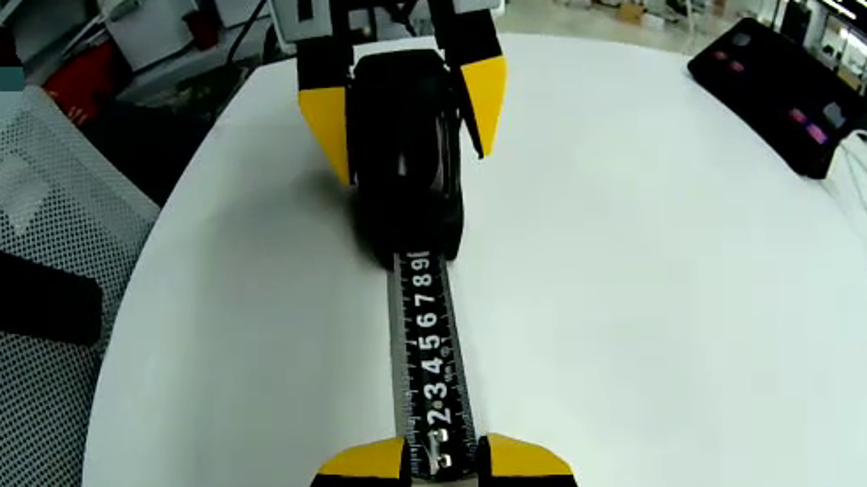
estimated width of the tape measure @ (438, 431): 2.5 cm
